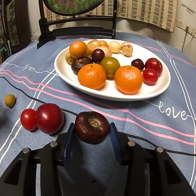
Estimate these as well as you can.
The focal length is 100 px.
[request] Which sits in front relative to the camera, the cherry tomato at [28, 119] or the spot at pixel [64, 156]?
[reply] The spot at pixel [64, 156]
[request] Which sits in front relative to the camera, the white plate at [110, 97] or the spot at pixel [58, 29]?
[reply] The white plate at [110, 97]
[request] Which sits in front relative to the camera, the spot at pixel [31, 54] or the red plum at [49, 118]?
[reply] The red plum at [49, 118]
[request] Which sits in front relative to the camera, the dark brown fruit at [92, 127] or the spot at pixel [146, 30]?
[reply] The dark brown fruit at [92, 127]
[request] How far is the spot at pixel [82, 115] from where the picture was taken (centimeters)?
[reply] Approx. 11.4 centimeters
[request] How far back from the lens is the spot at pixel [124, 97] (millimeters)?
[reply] Approx. 114 millimeters
